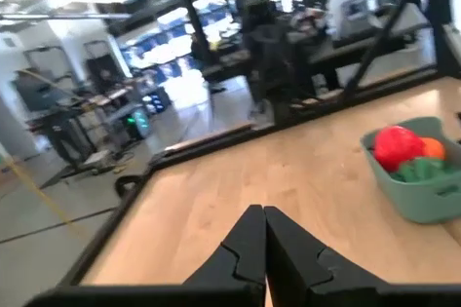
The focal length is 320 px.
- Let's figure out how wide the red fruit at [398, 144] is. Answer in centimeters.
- Probably around 5.2 cm.
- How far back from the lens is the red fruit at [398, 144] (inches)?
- I'd say 14.6 in.
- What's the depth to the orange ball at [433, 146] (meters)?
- Estimated at 0.385 m.
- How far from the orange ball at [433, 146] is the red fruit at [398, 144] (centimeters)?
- ~5.2 cm
